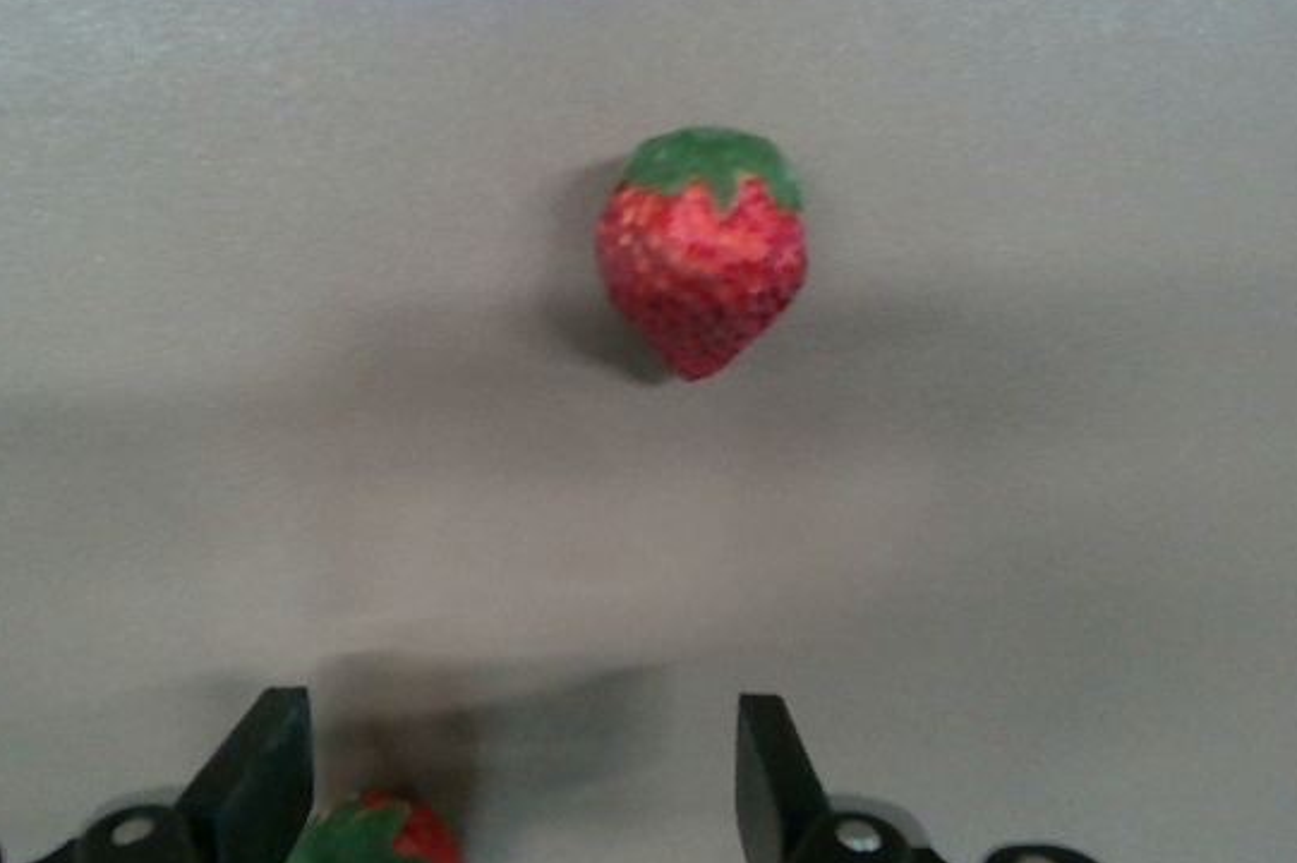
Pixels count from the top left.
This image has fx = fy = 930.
Query: how wide the red strawberry at (698, 231) is, in cm? Number only.
Result: 3.1
Query: Say the depth of the red strawberry at (698, 231). Measure in cm. Number only.
Result: 12.7
